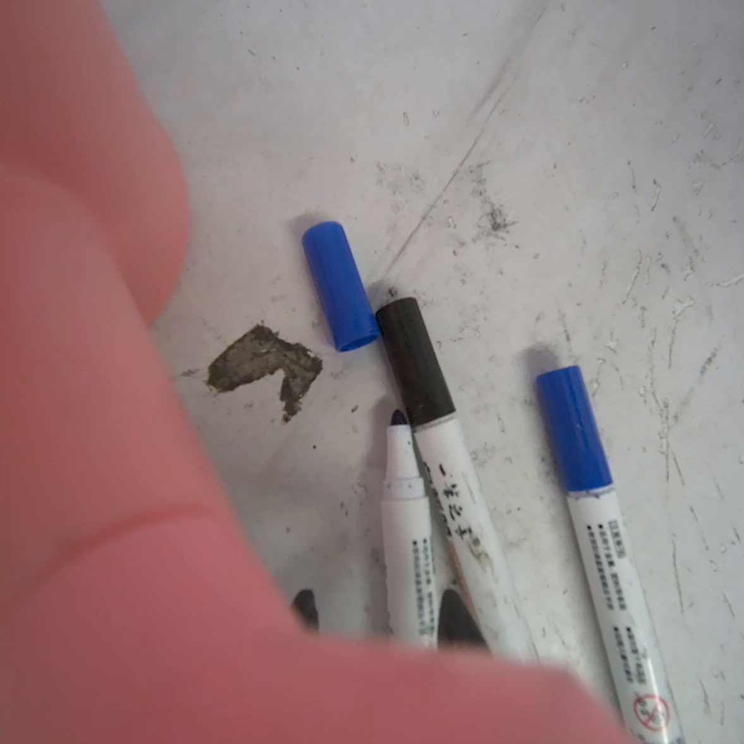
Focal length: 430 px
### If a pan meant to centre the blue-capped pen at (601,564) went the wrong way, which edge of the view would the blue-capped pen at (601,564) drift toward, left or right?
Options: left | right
right

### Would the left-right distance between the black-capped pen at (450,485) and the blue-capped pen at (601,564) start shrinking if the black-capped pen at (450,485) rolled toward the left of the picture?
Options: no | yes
no

